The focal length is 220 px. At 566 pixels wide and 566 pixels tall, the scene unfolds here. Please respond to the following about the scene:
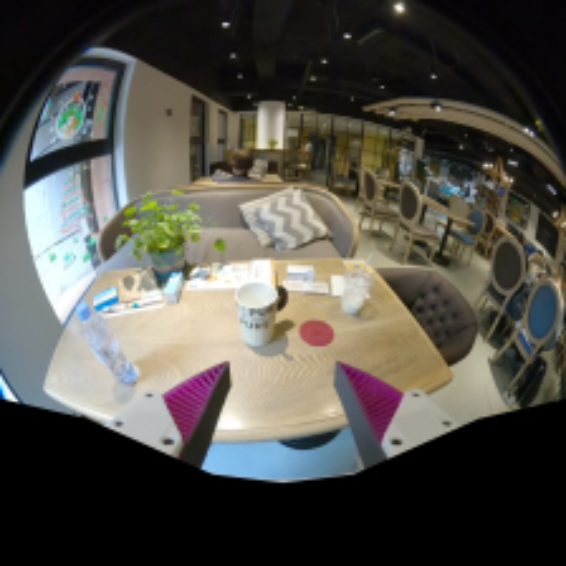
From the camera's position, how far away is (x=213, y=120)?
146.58 inches

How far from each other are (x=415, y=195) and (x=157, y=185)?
2.975 meters

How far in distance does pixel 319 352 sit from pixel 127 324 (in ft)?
1.766

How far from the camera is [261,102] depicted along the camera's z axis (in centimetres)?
384.4

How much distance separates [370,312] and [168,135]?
303.9cm

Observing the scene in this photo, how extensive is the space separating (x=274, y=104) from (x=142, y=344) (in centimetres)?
552.5

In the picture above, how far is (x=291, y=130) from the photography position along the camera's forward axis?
509.0cm

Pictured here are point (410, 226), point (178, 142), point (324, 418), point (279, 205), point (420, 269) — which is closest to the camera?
point (324, 418)

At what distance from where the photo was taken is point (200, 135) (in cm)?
354.4

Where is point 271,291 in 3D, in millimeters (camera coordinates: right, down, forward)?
(-28, 22, 485)

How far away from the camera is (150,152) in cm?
176.9

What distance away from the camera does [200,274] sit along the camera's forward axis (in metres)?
0.743

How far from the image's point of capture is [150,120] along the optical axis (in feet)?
4.977

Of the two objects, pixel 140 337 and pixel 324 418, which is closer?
pixel 324 418

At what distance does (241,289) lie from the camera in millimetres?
478

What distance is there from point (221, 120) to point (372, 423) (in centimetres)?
626.7

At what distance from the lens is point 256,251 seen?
1.380 metres

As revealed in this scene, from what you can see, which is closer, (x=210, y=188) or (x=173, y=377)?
(x=173, y=377)

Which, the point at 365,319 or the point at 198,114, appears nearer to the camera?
the point at 365,319

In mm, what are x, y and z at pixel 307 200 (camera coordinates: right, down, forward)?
(165, -590, 1533)

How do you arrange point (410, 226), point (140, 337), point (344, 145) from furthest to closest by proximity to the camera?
point (344, 145), point (410, 226), point (140, 337)

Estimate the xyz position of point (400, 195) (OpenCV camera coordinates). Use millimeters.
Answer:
(1436, -1064, 2309)

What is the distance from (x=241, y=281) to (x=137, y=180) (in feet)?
6.236
